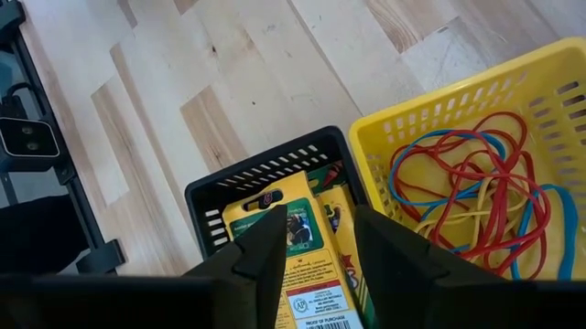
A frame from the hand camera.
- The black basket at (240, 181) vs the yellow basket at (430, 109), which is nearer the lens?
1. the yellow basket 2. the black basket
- 1
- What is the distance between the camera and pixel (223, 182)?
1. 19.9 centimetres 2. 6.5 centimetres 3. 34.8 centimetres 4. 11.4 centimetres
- 1
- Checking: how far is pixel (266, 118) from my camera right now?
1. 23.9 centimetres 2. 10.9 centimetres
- 1
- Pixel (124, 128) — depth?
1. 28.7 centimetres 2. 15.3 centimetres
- 1
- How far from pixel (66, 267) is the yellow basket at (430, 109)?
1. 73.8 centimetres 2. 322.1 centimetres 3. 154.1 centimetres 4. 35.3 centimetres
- 4
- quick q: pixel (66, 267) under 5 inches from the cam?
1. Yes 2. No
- 2
